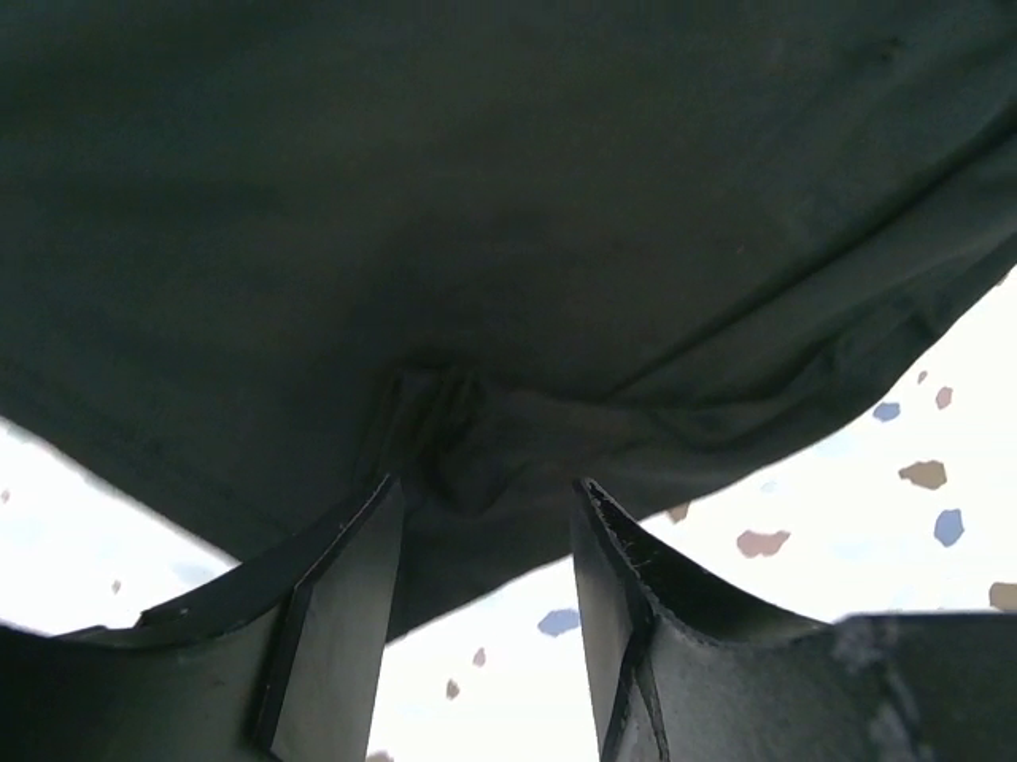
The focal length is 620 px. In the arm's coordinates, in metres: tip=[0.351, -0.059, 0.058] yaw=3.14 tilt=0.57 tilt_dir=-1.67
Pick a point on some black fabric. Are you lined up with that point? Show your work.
Black fabric: at (499, 250)
Spot straight below the gripper: (481, 424)
Offset right in the picture: about 0.006 m
Offset up in the picture: about 0.053 m
Picture right, in the arm's axes = (cos(yaw), sin(yaw)) = (cos(3.14), sin(3.14)) = (-1.000, 0.002)
Picture up, in the arm's axes = (-sin(yaw), cos(yaw)) = (-0.002, -1.000)
Move = offset right * picture right + offset up * picture up = 0.006 * (-1.000, 0.002) + 0.053 * (-0.002, -1.000) = (-0.006, -0.053) m
Goal = tip + move = (0.351, -0.059) + (-0.006, -0.053) = (0.345, -0.112) m
Length of the move = sqrt((-0.006)^2 + (-0.053)^2) = 0.053 m
Lined up (within 0.02 m)? 0.053 >= 0.02, so no
